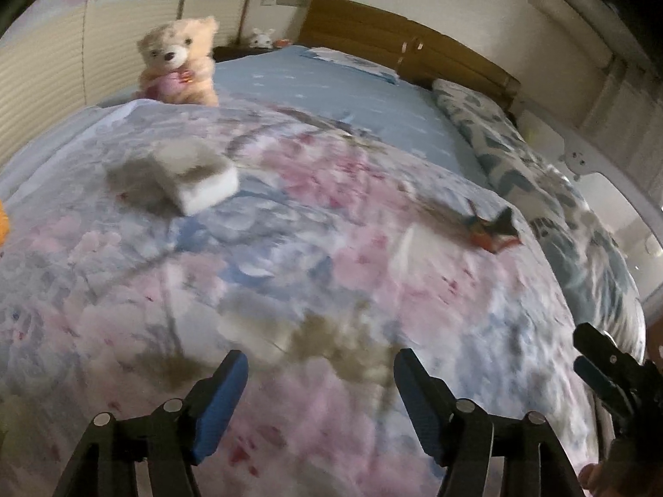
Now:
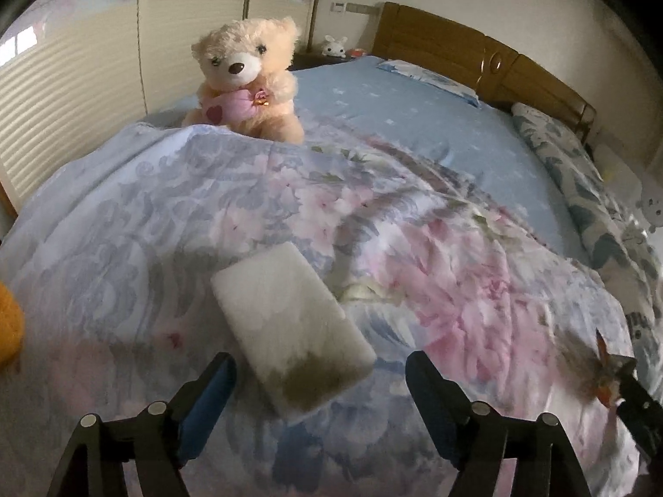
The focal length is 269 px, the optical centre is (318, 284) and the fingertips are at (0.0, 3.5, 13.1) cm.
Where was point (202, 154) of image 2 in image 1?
[143, 116]
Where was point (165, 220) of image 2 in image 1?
[117, 151]
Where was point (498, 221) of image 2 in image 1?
[368, 140]
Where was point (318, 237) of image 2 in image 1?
[217, 146]
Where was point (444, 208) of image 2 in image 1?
[316, 131]
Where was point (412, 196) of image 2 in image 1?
[290, 125]
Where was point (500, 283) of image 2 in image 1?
[356, 164]
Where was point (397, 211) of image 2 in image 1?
[274, 131]
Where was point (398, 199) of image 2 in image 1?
[277, 126]
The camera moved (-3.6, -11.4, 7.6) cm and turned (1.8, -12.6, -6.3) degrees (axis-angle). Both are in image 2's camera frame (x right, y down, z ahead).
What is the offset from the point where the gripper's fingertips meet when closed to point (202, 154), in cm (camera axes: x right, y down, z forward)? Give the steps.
Same point in image 1: (143, 116)
Lens distortion: too large to triangulate
Depth by eye ~ 23.7 cm
Right of the camera ~ -12.1 cm
Down from the camera ~ -13.5 cm
From the fingertips = (right, down, depth) - fingertips = (-12.1, -13.5, 23.7) - (0.0, 3.5, 13.1) = (-12.1, -17.0, 10.6) cm
Would closing now pinch that exact spot? no
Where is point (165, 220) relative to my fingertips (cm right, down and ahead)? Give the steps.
Same point in image 1: (117, 151)
Lens distortion: too large to triangulate
Depth by eye ~ 18.3 cm
Right of the camera ~ -12.1 cm
Down from the camera ~ -5.0 cm
From the fingertips = (right, down, depth) - fingertips = (-12.1, -5.0, 18.3) - (0.0, 3.5, 13.1) = (-12.1, -8.5, 5.2) cm
Would closing now pinch that exact spot? no
